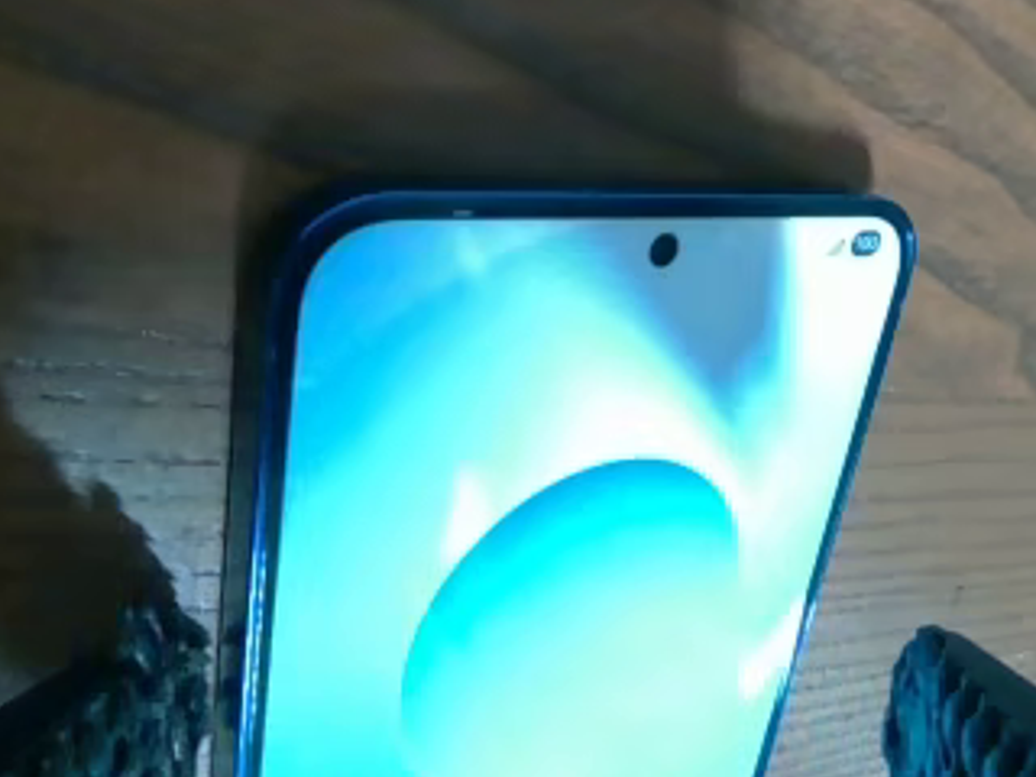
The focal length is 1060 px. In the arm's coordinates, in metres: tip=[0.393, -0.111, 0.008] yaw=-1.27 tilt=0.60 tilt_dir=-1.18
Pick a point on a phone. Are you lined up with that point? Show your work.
Phone: pixel (564, 542)
Spot straight below the gripper: (464, 620)
Offset right in the image ≈ 0.012 m
Offset up in the image ≈ 0.006 m
Image right, in the arm's axes = (cos(yaw), sin(yaw)) = (cos(-1.27), sin(-1.27)) = (0.296, -0.955)
Image up, in the arm's axes = (-sin(yaw), cos(yaw)) = (0.955, 0.296)
Move = offset right × image right + offset up × image up = 0.012 × (0.296, -0.955) + 0.006 × (0.955, 0.296) = (0.009, -0.010) m
New position = tip + move = (0.393, -0.111) + (0.009, -0.010) = (0.402, -0.121) m
Distance to move = √(0.009² + (-0.010)²) = 0.013 m
Lined up (within 0.02 m)? 0.013 < 0.02, so yes
